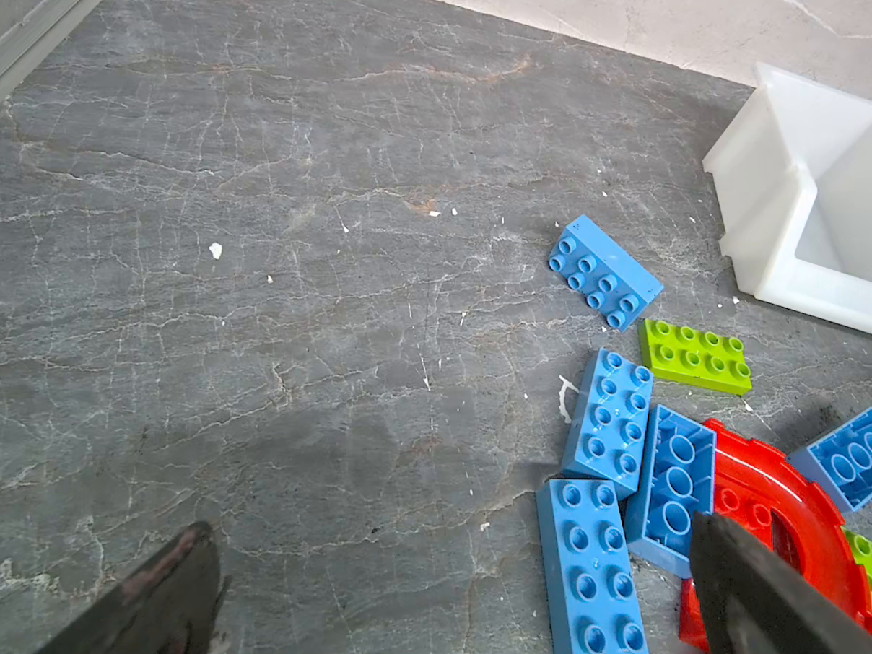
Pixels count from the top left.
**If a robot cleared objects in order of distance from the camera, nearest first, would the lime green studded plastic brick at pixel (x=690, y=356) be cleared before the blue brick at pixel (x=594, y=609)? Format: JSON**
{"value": "no"}

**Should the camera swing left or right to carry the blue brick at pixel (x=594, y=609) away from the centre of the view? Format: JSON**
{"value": "left"}

